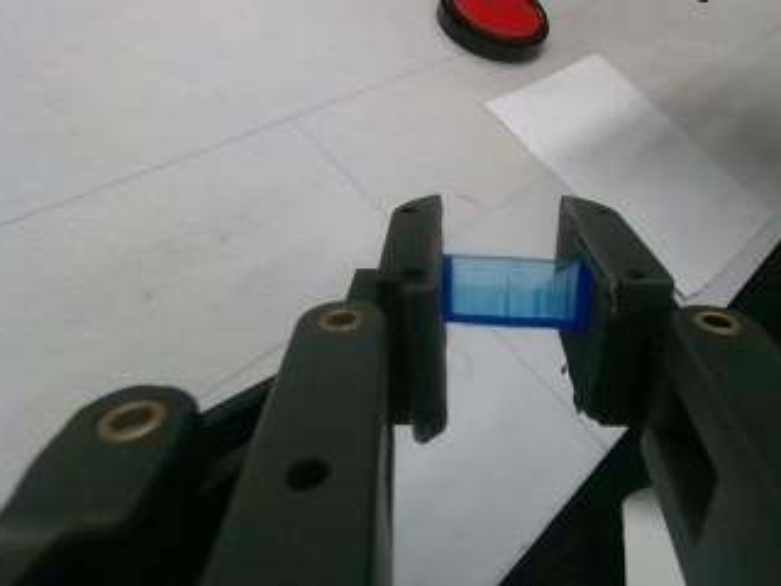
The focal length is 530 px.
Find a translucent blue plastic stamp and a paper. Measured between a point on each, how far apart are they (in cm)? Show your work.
Translucent blue plastic stamp: pixel (503, 291), depth ~ 10.1 cm
Paper: pixel (579, 115), depth ~ 30.4 cm
Gap across the image ~ 11.8 cm
Depth gap = 30.4 - 10.1 = 20.3 cm
Total distance = sqrt(gap across the image**2 + depth gap**2) = sqrt(11.8**2 + 20.3**2) = 23.5 cm
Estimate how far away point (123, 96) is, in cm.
22.2
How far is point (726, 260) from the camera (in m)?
0.276
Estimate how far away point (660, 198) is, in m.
0.287
